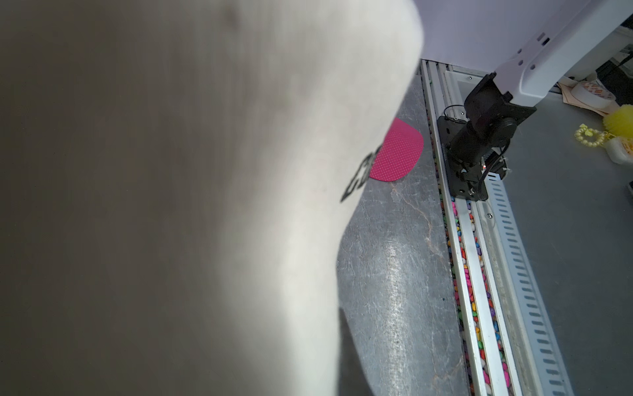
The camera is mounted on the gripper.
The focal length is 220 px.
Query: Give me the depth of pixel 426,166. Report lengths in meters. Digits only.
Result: 0.444
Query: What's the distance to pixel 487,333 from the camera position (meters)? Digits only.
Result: 0.317
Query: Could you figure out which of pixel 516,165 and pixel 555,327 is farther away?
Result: pixel 516,165
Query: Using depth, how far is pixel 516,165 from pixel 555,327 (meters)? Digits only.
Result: 0.294
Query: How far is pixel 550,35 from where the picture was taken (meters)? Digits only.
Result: 0.265
